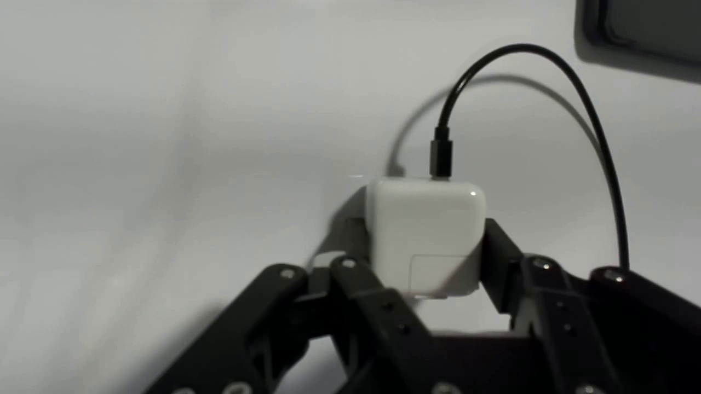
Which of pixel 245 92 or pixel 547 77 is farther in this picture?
pixel 547 77

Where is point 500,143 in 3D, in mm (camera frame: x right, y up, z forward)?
(77, 29, 208)

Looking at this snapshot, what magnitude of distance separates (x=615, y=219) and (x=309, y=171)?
19.8 centimetres

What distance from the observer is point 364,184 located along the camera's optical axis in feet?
0.59

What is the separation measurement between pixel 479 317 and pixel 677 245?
0.556 feet

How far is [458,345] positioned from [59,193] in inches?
5.27

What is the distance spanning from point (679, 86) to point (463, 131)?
0.18 metres

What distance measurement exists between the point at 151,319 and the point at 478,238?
0.12 meters

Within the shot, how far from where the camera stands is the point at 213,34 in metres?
0.15

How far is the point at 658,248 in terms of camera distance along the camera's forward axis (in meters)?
0.27

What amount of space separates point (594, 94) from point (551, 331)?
197mm

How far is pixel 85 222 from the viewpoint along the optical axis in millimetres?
138

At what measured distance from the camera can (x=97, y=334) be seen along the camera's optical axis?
141 millimetres

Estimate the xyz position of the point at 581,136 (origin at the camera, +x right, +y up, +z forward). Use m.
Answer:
(0.132, 0.036, 0.232)

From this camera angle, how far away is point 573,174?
0.23 meters

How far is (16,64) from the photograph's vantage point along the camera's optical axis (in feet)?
0.42

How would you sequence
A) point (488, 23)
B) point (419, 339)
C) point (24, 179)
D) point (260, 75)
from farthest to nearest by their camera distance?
point (488, 23) → point (260, 75) → point (24, 179) → point (419, 339)

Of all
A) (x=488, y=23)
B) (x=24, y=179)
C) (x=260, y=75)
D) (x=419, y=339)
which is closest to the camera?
(x=419, y=339)

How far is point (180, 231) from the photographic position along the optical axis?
15.0 cm

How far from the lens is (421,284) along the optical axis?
0.497ft

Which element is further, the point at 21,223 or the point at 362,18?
the point at 362,18

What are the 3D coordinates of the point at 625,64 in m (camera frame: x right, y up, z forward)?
(0.165, 0.081, 0.243)

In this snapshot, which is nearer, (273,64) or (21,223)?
(21,223)
